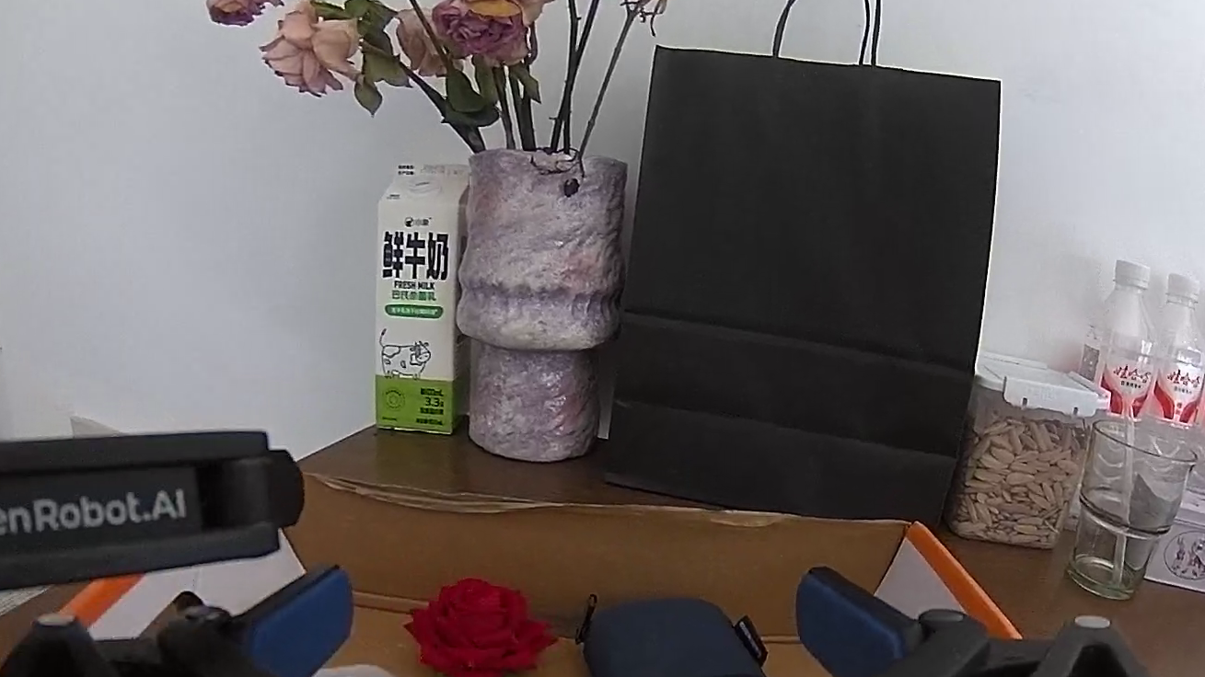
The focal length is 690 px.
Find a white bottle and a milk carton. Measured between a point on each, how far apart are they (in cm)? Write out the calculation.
White bottle: pixel (1119, 340), depth ≈ 41.1 cm
Milk carton: pixel (419, 345), depth ≈ 57.2 cm
Difference across the image ≈ 56.0 cm
Depth difference = 57.2 − 41.1 = 16.1 cm
Total distance = √(difference across the image² + depth difference²) = √(56.0² + 16.1²) = 58.3 cm
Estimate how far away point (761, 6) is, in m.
0.487
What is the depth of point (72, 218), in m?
0.862
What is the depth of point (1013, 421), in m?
0.410
